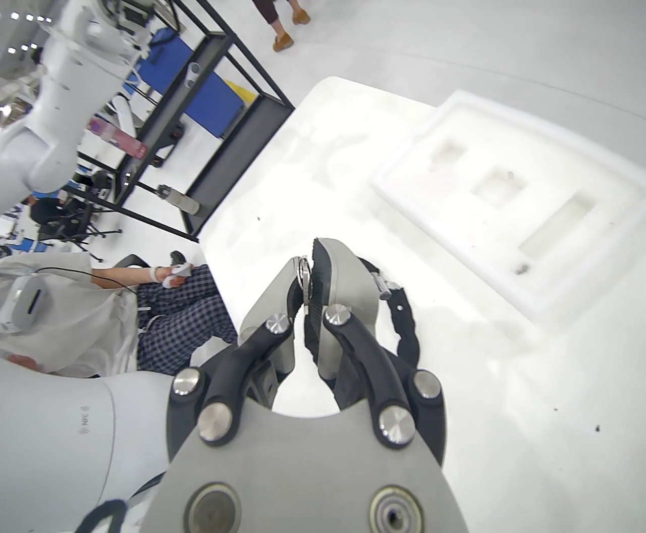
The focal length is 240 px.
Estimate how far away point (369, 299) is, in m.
0.101
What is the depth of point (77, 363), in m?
0.647
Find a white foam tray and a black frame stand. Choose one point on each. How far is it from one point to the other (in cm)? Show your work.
White foam tray: pixel (526, 200), depth ≈ 29.1 cm
Black frame stand: pixel (250, 132), depth ≈ 114.6 cm
Gap across the image ≈ 78.3 cm
Depth gap = 114.6 - 29.1 = 85.5 cm
Straight-line distance = √(gap across the image² + depth gap²) = √(78.3² + 85.5²) = 115.9 cm
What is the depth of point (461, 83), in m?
1.053
